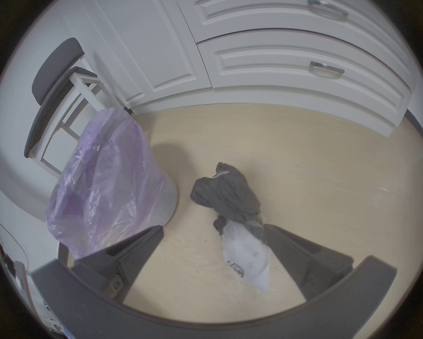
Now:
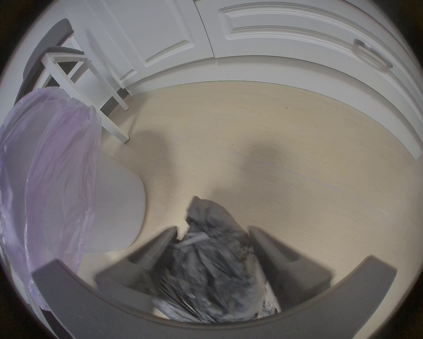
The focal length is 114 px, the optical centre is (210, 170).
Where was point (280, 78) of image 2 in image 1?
[260, 99]
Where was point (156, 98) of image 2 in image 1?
[165, 118]
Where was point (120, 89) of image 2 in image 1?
[126, 108]
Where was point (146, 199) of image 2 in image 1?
[177, 190]
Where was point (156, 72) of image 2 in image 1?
[163, 96]
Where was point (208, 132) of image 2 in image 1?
[214, 142]
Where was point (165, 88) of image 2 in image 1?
[171, 109]
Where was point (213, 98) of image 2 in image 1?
[213, 118]
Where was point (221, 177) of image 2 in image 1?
hidden
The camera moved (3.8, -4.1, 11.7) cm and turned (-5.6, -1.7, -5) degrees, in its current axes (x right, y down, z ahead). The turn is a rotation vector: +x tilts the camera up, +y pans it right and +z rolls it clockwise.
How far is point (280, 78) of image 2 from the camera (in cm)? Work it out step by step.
In image 1: (260, 99)
Lens distortion: too large to triangulate
Depth ≈ 22.7 cm
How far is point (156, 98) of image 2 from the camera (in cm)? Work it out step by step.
In image 1: (165, 118)
Lens distortion: too large to triangulate
Depth ≈ 43.3 cm
